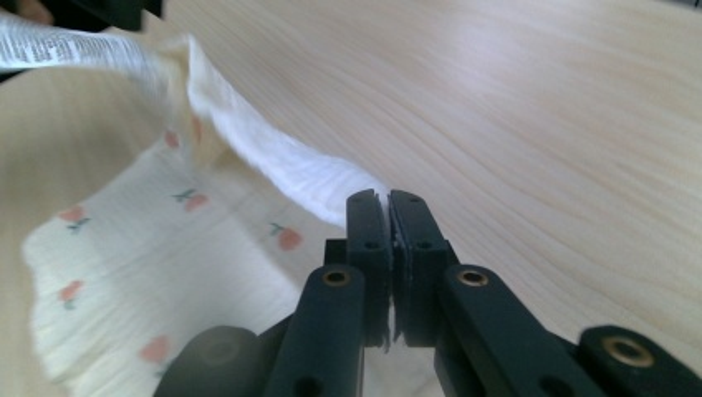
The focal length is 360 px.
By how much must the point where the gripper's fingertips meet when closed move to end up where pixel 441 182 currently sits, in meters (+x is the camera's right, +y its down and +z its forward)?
(0.050, -0.017, 0.122)

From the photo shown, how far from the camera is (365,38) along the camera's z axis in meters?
0.337

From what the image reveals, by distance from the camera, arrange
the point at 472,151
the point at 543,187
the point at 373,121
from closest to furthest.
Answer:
the point at 543,187 → the point at 472,151 → the point at 373,121

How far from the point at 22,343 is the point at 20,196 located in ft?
0.464

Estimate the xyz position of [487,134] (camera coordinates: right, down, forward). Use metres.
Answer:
(0.095, -0.044, 0.250)

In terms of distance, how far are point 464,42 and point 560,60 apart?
77 mm

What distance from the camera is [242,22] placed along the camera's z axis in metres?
0.394

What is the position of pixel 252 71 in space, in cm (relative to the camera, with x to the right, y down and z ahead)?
(-9.2, -11.9, 33.8)

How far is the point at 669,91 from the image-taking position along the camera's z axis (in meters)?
0.243

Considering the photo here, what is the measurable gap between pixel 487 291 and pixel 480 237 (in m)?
0.153

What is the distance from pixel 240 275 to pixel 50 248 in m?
0.156

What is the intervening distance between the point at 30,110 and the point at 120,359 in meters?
0.328

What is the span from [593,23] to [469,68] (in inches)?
4.36

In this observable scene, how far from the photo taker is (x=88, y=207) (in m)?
0.276

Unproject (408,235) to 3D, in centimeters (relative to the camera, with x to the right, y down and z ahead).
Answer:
(1.3, 0.9, 8.3)

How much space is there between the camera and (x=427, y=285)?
7.6 cm

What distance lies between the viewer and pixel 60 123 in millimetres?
351

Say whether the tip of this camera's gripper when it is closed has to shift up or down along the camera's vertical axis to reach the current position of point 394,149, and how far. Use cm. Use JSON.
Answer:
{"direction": "up", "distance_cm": 4.1}

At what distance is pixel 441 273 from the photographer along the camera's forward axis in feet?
0.239

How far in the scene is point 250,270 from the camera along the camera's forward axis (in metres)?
0.221

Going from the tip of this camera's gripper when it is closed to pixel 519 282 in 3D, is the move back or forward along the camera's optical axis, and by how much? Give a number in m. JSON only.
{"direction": "forward", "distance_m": 0.079}

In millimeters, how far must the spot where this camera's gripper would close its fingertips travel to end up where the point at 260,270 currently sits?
131

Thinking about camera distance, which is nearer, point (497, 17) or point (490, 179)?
point (490, 179)

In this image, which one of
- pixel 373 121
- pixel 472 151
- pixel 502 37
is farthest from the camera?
pixel 502 37

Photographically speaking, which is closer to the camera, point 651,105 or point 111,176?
point 651,105

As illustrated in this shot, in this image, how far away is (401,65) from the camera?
30.7 cm

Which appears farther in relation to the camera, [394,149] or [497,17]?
[497,17]
